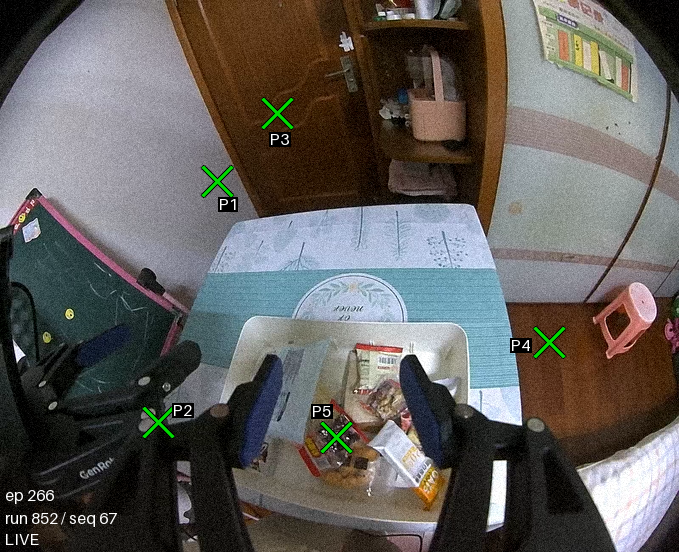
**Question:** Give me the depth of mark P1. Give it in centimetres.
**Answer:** 126.4 cm

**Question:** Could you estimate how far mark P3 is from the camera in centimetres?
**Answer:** 109.9 cm

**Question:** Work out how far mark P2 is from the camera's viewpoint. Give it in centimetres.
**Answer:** 6.9 cm

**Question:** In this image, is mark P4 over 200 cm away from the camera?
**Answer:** No

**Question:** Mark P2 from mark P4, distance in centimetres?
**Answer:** 136.7 cm

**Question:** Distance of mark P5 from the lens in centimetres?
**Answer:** 27.4 cm

